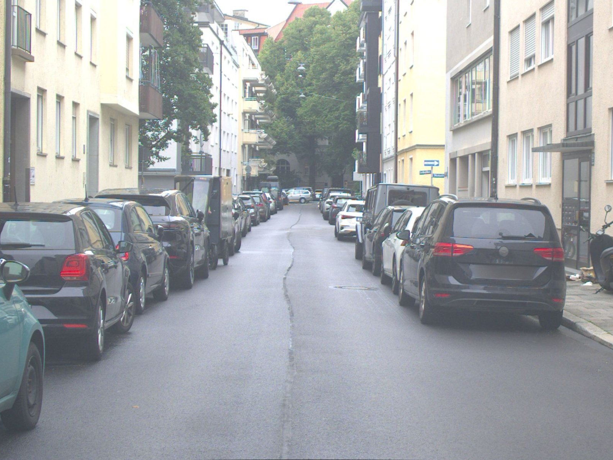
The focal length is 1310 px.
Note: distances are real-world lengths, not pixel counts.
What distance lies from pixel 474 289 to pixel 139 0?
93.9ft

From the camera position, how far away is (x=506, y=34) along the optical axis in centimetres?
3784

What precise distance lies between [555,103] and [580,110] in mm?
2357

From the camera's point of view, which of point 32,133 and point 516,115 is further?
point 516,115

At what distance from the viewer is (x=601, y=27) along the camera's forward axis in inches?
1007

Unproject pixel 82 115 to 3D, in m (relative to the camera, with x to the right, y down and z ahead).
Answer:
(-5.92, -3.02, 34.72)

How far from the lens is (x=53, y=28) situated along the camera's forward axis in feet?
101

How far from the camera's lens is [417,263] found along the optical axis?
18.7 m

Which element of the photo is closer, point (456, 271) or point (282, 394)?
point (282, 394)

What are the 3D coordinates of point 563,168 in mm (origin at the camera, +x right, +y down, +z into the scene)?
(5807, -1392, 29699)

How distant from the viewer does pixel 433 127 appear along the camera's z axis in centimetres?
6455

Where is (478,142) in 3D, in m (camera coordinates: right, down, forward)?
(5.76, -2.91, 43.92)

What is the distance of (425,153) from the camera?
66.4 metres

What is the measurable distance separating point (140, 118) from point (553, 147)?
2020 cm

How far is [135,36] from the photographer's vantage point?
1621 inches

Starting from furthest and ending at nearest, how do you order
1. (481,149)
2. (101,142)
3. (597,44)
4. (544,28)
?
(481,149) → (101,142) → (544,28) → (597,44)

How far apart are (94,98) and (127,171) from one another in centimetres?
730

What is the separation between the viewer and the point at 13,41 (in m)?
26.3

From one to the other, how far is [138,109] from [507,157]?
13153 mm

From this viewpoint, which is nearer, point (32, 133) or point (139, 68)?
point (32, 133)

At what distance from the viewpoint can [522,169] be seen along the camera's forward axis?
3519 centimetres

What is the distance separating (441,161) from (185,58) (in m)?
16.2

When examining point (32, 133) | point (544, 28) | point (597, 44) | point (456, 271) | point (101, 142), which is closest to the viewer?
point (456, 271)
